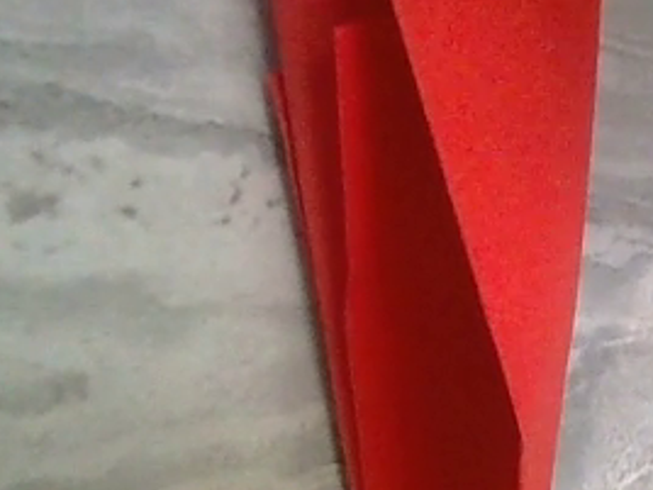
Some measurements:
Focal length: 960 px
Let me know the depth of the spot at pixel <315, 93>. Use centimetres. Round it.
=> Close to 7 centimetres.
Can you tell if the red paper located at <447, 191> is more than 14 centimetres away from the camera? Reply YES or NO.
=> NO
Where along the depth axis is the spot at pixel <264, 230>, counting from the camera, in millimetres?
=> About 76 millimetres from the camera.
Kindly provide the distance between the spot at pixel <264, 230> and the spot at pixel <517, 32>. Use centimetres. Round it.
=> Estimated: 3 centimetres.
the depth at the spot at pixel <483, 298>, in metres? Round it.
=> Close to 0.08 metres.
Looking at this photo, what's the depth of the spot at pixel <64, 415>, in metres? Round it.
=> 0.07 metres or so.
